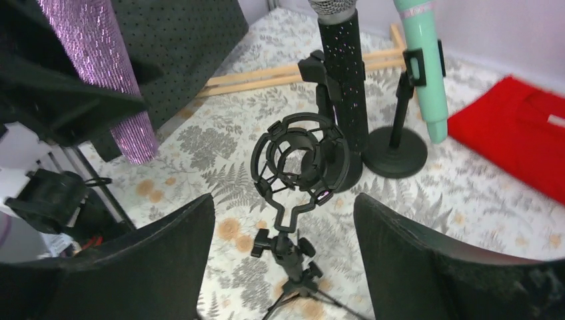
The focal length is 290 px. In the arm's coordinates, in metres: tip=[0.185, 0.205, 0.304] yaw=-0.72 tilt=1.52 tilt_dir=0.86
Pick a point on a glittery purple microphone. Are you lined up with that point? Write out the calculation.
Glittery purple microphone: pixel (83, 21)
Where the gripper would land if it went straight down: (326, 309)
Offset right in the image: about -0.124 m
Offset up in the image: about 0.114 m
Image right, in the arm's axes = (cos(yaw), sin(yaw)) = (cos(-0.72), sin(-0.72)) = (0.752, -0.659)
Image up, in the arm's axes = (-sin(yaw), cos(yaw)) = (0.659, 0.752)
Move = offset right * image right + offset up * image up = -0.124 * (0.752, -0.659) + 0.114 * (0.659, 0.752) = (-0.018, 0.167) m
New position = tip + move = (0.185, 0.205) + (-0.018, 0.167) = (0.167, 0.372) m
Length of the move = sqrt((-0.018)^2 + 0.167^2) = 0.168 m
Lined up (within 0.02 m)? 0.168 >= 0.02, so no
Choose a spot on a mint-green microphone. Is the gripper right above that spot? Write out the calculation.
Mint-green microphone: pixel (422, 43)
Where the gripper would land if it went straight down: (326, 309)
Offset right in the image: about 0.150 m
Offset up in the image: about 0.238 m
Image right, in the arm's axes = (cos(yaw), sin(yaw)) = (cos(-0.72), sin(-0.72)) = (0.752, -0.659)
Image up, in the arm's axes = (-sin(yaw), cos(yaw)) = (0.659, 0.752)
Move = offset right * image right + offset up * image up = 0.150 * (0.752, -0.659) + 0.238 * (0.659, 0.752) = (0.270, 0.080) m
New position = tip + move = (0.185, 0.205) + (0.270, 0.080) = (0.455, 0.285) m
Length of the move = sqrt(0.270^2 + 0.080^2) = 0.282 m
Lined up (within 0.02 m)? 0.282 >= 0.02, so no
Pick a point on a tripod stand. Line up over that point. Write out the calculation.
Tripod stand: pixel (289, 253)
Where the gripper would land if it went straight down: (326, 309)
Offset right in the image: about -0.019 m
Offset up in the image: about 0.016 m
Image right, in the arm's axes = (cos(yaw), sin(yaw)) = (cos(-0.72), sin(-0.72)) = (0.752, -0.659)
Image up, in the arm's axes = (-sin(yaw), cos(yaw)) = (0.659, 0.752)
Move = offset right * image right + offset up * image up = -0.019 * (0.752, -0.659) + 0.016 * (0.659, 0.752) = (-0.004, 0.025) m
New position = tip + move = (0.185, 0.205) + (-0.004, 0.025) = (0.181, 0.230) m
Length of the move = sqrt((-0.004)^2 + 0.025^2) = 0.025 m
Lined up before moving (within 0.02 m)? 0.025 >= 0.02, so no
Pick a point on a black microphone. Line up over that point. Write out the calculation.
Black microphone: pixel (338, 21)
Where the gripper would land if it went straight down: (326, 309)
Offset right in the image: about 0.049 m
Offset up in the image: about 0.190 m
Image right, in the arm's axes = (cos(yaw), sin(yaw)) = (cos(-0.72), sin(-0.72)) = (0.752, -0.659)
Image up, in the arm's axes = (-sin(yaw), cos(yaw)) = (0.659, 0.752)
Move = offset right * image right + offset up * image up = 0.049 * (0.752, -0.659) + 0.190 * (0.659, 0.752) = (0.162, 0.111) m
New position = tip + move = (0.185, 0.205) + (0.162, 0.111) = (0.347, 0.316) m
Length of the move = sqrt(0.162^2 + 0.111^2) = 0.196 m
Lined up before moving (within 0.02 m)? 0.196 >= 0.02, so no
